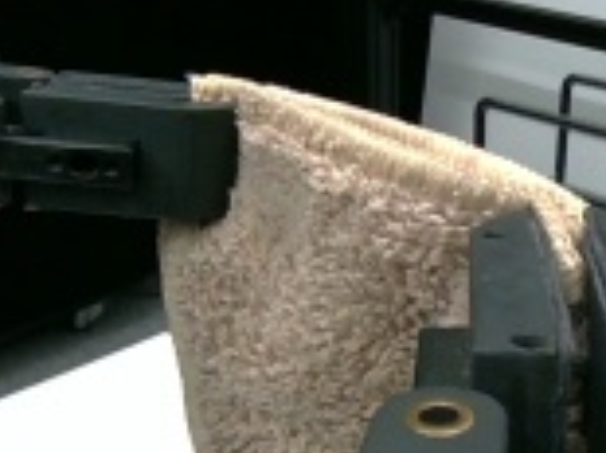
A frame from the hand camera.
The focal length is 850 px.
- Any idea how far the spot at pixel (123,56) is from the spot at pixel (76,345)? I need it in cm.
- 62 centimetres
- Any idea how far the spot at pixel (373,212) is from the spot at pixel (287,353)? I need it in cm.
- 4 centimetres
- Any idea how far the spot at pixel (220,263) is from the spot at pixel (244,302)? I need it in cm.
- 1 centimetre
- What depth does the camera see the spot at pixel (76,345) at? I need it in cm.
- 180 centimetres
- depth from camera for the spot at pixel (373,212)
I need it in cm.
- 14 centimetres
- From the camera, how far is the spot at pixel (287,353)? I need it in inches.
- 7 inches
